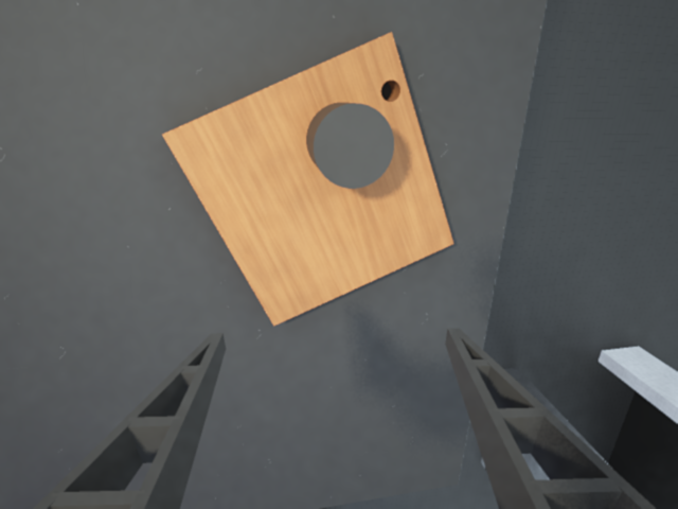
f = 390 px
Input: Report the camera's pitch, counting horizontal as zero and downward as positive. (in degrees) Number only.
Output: 65
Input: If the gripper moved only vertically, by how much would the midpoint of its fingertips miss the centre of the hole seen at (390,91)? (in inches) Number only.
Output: 5
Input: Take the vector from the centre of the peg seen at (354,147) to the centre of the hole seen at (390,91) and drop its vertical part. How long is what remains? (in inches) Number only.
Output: 2
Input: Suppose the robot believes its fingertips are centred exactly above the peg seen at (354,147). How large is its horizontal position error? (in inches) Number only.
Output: 3
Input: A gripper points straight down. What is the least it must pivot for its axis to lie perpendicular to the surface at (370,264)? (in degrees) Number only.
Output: 0
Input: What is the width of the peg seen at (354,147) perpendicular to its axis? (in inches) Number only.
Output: 2
